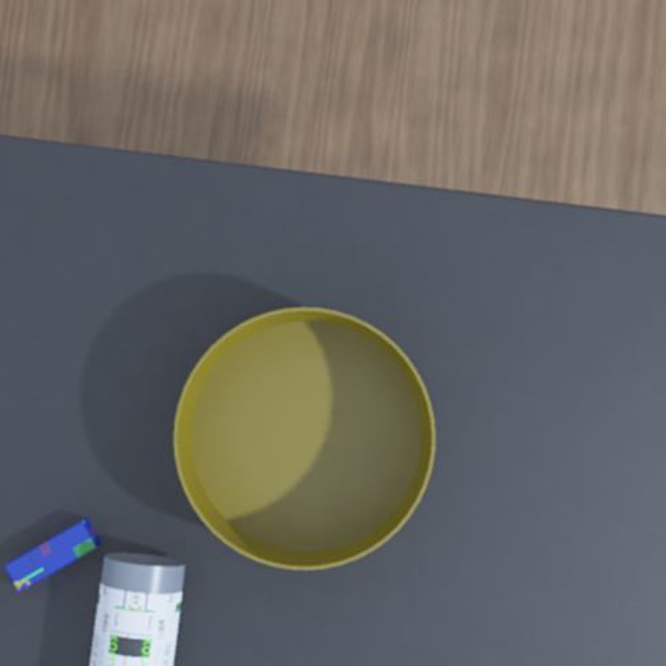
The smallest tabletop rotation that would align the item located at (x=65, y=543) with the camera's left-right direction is 30 degrees.
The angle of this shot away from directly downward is 4 degrees.
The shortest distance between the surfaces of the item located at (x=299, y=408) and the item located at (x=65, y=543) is 6.6 cm.
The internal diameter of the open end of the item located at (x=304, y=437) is 13.7 cm.
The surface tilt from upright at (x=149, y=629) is 64 degrees.
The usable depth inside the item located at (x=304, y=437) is 5.9 cm.
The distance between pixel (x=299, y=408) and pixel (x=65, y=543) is 15.4 cm.
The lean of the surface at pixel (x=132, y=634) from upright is 86 degrees.
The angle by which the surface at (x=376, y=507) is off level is 0 degrees.
